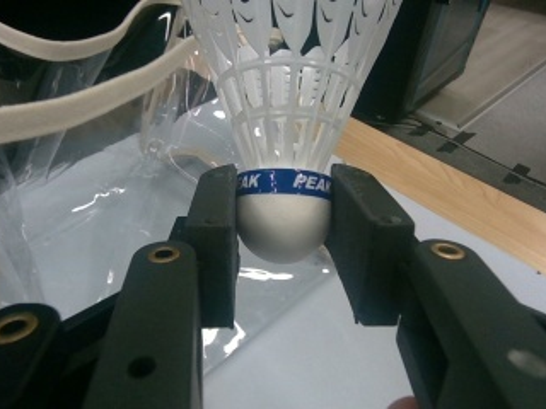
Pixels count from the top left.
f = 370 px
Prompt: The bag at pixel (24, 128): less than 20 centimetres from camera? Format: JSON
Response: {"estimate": true}

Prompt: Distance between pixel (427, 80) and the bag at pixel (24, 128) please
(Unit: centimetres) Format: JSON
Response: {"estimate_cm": 175.0}

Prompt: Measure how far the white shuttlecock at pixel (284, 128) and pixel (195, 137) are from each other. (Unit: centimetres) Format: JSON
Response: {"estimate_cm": 31.1}

